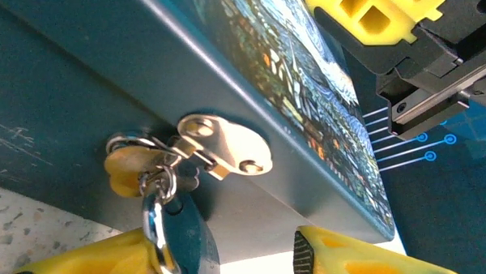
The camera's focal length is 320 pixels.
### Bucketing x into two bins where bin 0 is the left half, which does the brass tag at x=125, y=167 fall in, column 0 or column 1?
column 0

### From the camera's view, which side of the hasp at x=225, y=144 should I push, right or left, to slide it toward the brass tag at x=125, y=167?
right

